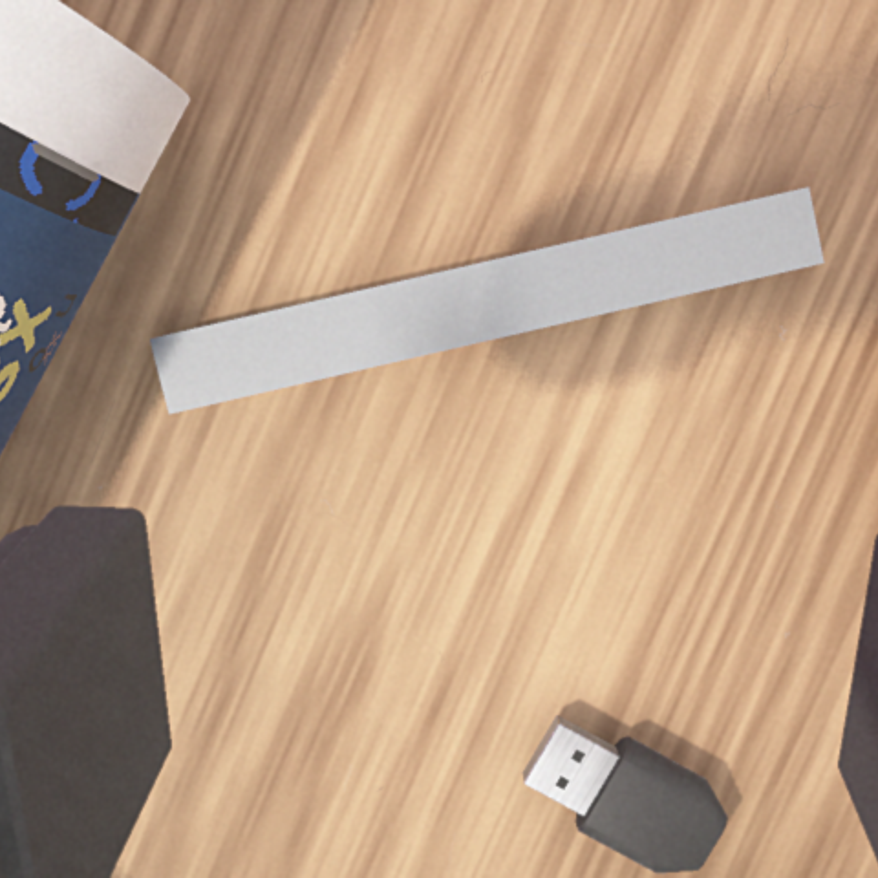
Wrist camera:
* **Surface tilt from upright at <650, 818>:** 90°
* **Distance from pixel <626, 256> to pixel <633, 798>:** 9.0 centimeters
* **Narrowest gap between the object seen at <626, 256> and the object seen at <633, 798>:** 6.5 centimeters
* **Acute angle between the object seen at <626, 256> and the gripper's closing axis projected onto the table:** 14°
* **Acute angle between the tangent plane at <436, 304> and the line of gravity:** 90°
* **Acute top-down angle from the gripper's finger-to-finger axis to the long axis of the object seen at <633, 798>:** 29°
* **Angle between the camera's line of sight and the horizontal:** 85°
